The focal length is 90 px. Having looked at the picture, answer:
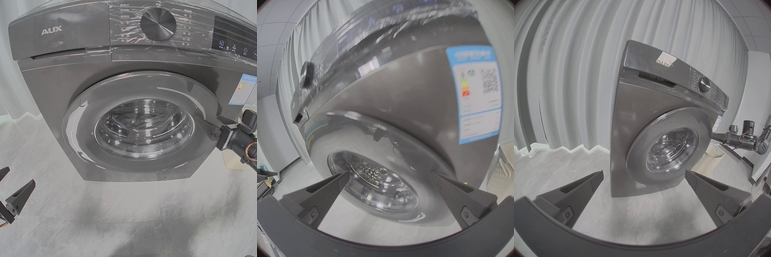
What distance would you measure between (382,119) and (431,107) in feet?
0.198

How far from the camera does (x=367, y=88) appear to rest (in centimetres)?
9.8

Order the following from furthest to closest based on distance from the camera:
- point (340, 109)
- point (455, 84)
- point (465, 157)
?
1. point (340, 109)
2. point (465, 157)
3. point (455, 84)

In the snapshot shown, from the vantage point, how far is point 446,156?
9.8 centimetres

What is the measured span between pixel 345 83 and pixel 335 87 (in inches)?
0.88

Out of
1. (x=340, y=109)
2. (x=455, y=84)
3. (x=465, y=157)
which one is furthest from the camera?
(x=340, y=109)

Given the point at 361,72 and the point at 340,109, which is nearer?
the point at 361,72

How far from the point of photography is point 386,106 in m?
0.100

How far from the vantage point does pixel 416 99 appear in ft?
0.280

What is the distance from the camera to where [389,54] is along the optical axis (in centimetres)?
7.3

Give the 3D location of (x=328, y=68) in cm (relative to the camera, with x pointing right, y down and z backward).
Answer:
(-8.3, -8.6, -9.6)

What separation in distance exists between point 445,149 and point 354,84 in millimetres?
143

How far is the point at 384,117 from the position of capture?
4.19 inches

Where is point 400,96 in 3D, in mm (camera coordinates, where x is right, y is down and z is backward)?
(16, -34, -90)

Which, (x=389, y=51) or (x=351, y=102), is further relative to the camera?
(x=351, y=102)

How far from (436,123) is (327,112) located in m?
0.171

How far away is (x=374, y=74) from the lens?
87 mm

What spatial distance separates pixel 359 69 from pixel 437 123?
0.361ft

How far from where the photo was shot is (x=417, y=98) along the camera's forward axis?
0.085 metres

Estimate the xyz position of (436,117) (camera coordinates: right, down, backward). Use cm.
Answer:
(5.5, -1.2, -8.5)

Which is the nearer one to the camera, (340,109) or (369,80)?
(369,80)

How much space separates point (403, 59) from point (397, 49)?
0.014 metres

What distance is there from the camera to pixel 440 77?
6.8 centimetres
